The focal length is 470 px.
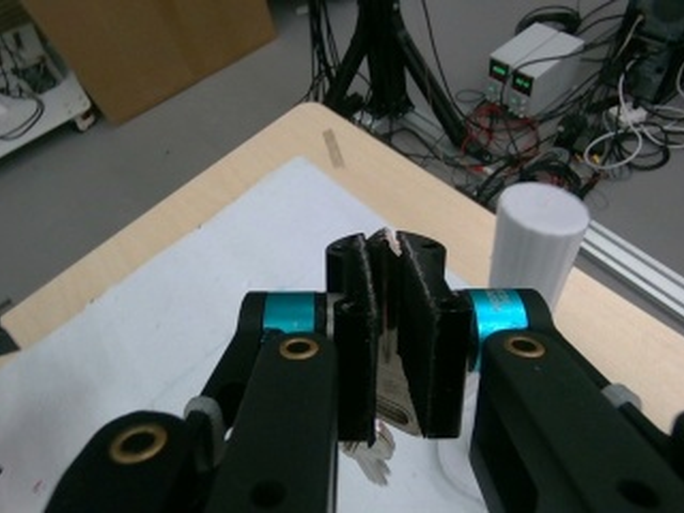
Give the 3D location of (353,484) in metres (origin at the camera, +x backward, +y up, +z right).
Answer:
(-0.322, -0.158, 0.008)

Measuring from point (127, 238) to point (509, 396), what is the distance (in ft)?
1.762

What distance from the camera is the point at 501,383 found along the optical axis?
66mm

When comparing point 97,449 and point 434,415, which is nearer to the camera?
point 97,449

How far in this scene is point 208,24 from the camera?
5.849ft

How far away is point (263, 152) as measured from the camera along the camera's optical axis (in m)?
0.567

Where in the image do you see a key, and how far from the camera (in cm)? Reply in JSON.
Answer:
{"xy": [396, 402], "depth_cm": 11.2}

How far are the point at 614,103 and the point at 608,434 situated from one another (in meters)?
1.562

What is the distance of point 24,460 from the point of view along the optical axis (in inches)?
14.82

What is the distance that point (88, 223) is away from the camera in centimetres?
155.3

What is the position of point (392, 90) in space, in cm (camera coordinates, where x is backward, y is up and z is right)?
(-142.7, 50.8, 15.3)

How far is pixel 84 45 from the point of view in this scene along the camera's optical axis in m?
1.569

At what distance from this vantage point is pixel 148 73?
176.4cm

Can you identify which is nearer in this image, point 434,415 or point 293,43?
point 434,415

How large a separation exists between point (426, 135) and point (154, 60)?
1082 mm

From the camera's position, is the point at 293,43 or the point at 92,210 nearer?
the point at 92,210

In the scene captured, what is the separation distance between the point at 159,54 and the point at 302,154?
1501 millimetres

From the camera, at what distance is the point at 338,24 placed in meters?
2.001
